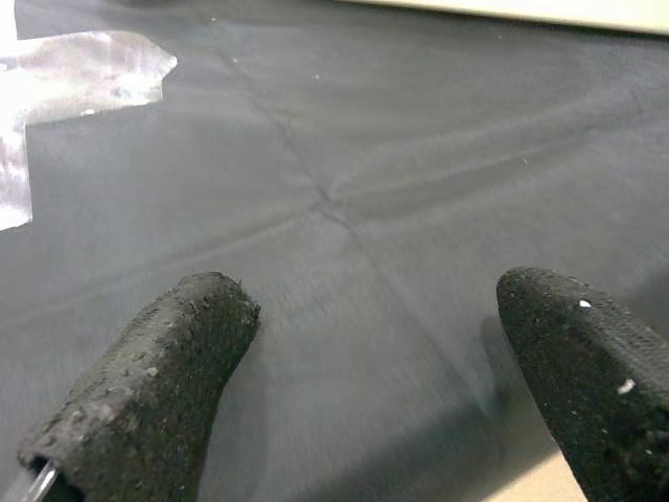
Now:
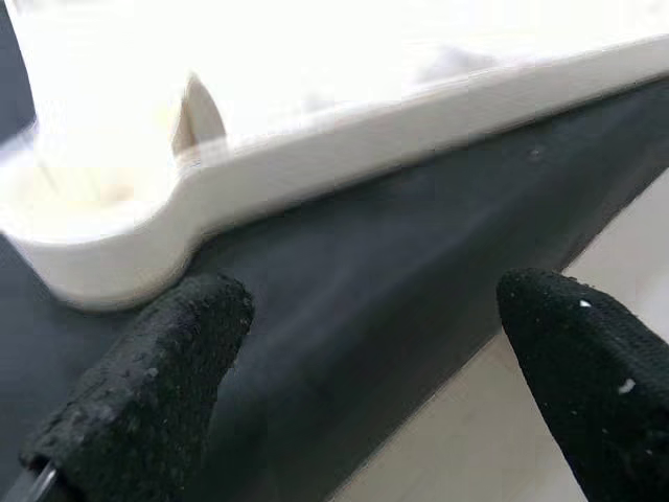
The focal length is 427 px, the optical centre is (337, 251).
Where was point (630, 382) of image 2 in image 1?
on the gripper
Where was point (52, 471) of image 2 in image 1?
on the gripper
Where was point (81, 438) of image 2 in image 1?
on the gripper
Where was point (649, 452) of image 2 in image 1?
on the gripper
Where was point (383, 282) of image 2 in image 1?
hidden
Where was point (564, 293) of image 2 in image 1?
on the gripper
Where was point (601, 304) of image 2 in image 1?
on the gripper
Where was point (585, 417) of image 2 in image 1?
on the gripper
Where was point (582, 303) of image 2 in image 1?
on the gripper
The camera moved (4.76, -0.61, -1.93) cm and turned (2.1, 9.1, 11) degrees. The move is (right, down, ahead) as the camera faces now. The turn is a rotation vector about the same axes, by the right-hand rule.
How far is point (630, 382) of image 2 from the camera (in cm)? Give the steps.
In image 1: it moves with the camera, so can't triangulate
Depth ≈ 6.0 cm
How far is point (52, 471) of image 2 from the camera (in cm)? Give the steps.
In image 1: it moves with the camera, so can't triangulate
Depth ≈ 5.0 cm
